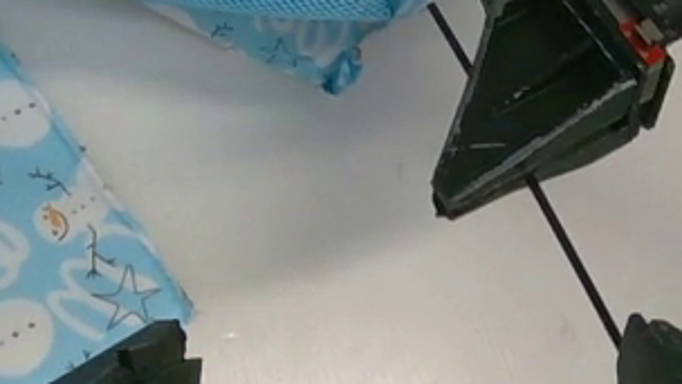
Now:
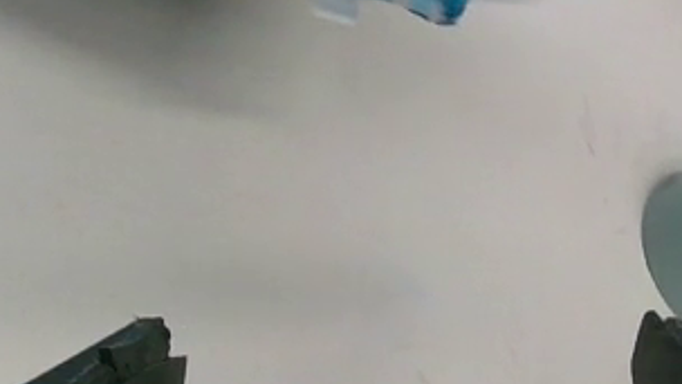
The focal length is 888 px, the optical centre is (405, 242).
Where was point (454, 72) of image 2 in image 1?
out of view
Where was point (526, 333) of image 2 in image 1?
hidden
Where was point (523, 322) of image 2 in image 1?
hidden
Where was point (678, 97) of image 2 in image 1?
out of view
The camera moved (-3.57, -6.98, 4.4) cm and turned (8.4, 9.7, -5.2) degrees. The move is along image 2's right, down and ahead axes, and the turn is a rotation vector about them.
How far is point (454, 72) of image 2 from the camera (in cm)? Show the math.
In image 1: out of view, so can't triangulate
Depth ≈ 62.8 cm
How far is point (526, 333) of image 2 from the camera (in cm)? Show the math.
In image 1: hidden, so can't triangulate
Depth ≈ 58.1 cm
